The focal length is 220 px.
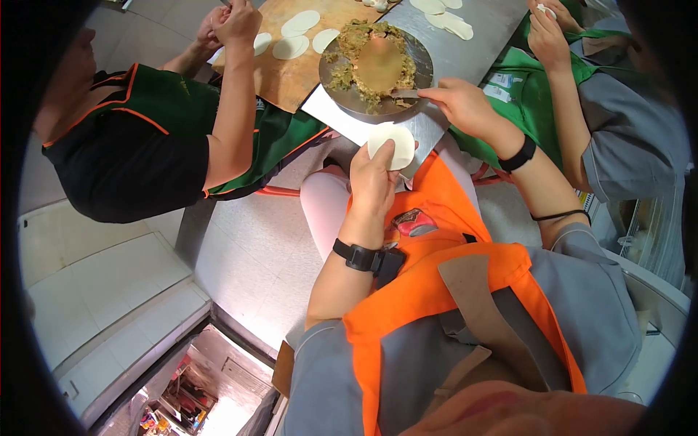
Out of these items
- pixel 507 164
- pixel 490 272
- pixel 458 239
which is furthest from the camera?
pixel 458 239

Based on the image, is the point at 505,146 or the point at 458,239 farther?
the point at 458,239

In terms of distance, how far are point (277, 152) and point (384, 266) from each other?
377 mm

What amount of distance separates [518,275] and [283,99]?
0.525m

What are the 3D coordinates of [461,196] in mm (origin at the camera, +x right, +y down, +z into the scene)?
(250, -72, 501)

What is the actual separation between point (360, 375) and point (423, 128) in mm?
441

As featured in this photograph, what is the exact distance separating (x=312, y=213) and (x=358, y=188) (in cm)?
31.4

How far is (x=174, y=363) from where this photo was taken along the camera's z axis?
2.741 feet

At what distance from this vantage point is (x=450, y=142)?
1.724 feet

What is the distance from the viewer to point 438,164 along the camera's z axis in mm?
519

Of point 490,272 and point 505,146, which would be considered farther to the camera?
point 505,146

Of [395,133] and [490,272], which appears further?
[395,133]

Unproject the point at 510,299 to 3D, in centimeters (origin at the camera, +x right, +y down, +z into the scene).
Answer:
(16.7, 8.1, 19.3)

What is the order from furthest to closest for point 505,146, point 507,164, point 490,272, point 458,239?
point 458,239 > point 507,164 > point 505,146 > point 490,272

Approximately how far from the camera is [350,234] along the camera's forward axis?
1.105 feet

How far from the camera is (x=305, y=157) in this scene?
1.064m

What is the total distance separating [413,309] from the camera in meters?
0.227

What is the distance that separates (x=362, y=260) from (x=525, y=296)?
23.1 centimetres

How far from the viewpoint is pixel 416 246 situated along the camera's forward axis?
1.378 ft

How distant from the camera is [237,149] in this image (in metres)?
0.317

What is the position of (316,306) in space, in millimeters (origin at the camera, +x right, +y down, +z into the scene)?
(-68, 130, 342)

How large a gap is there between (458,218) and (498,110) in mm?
297

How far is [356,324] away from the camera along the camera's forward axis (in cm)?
24.1
